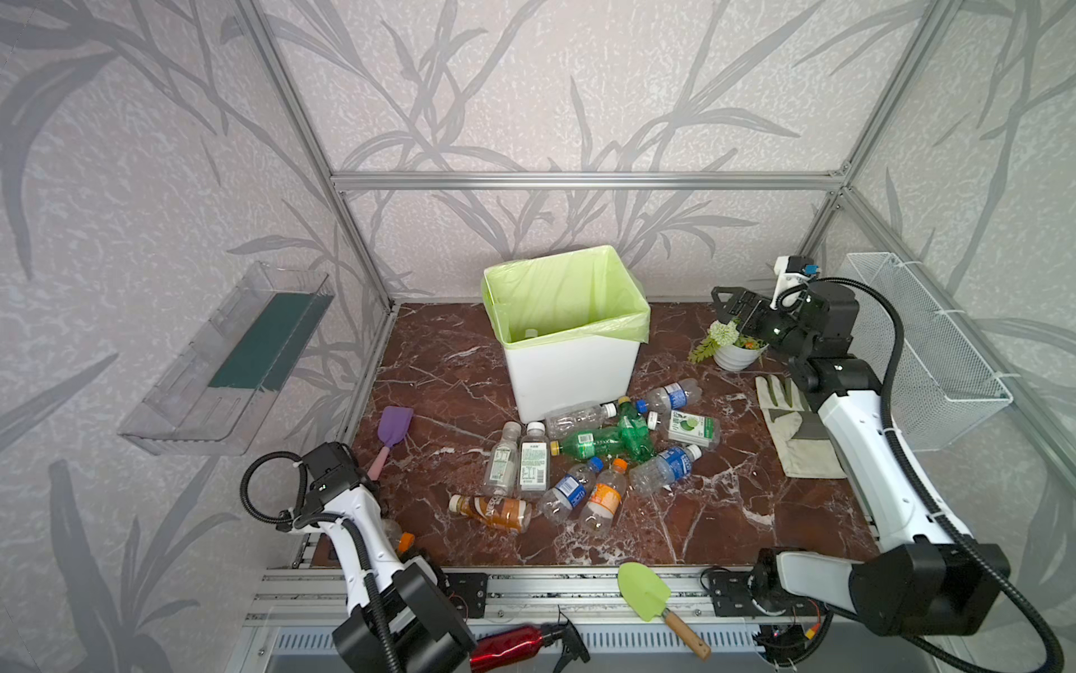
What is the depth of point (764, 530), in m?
0.83
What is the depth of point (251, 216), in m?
0.76
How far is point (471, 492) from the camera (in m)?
0.88
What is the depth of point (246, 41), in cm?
73.9
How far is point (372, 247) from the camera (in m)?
1.12
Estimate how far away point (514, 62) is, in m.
0.81
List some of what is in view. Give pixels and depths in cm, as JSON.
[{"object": "green plastic soda bottle", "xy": [585, 443], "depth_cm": 88.8}, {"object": "green garden trowel", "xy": [648, 593], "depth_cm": 75.5}, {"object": "clear bottle white cap", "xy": [568, 419], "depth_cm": 93.3}, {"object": "aluminium frame crossbar", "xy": [801, 180], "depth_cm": 97.6}]
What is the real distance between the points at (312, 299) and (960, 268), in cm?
114.1
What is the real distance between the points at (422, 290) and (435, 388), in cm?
36.0
